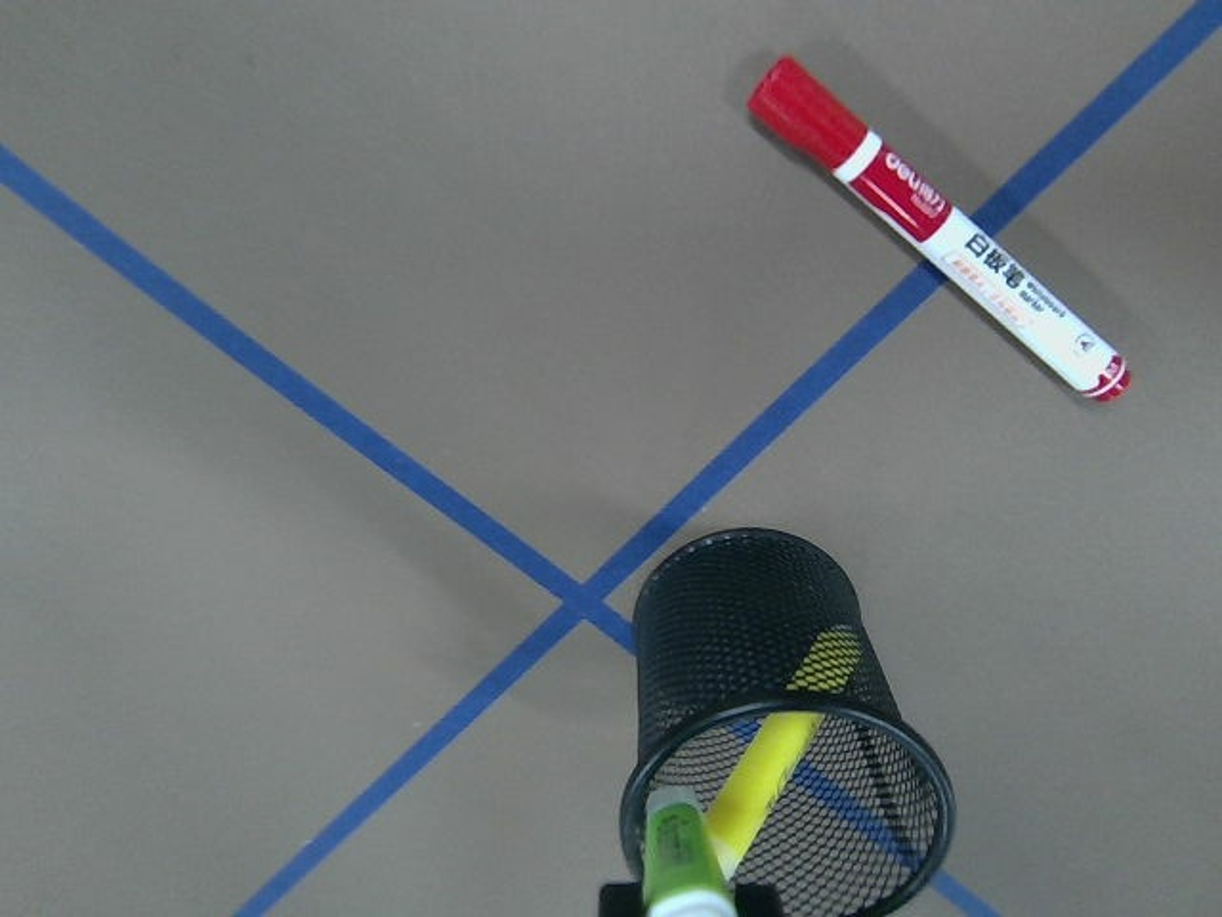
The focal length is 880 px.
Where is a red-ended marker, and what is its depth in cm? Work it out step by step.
Location: (936, 226)
Opposite edges: (763, 79), (1119, 396)
Size in pixels = sqrt((1119 - 763)^2 + (396 - 79)^2) = 477 px
Physical size: about 14.5 cm
Distance from the camera = focal length * physical size / size in pixels = 880 * 14.5 / 477 = 26.8 cm
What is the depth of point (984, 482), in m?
0.296
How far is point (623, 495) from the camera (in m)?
0.301
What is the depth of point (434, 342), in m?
0.280
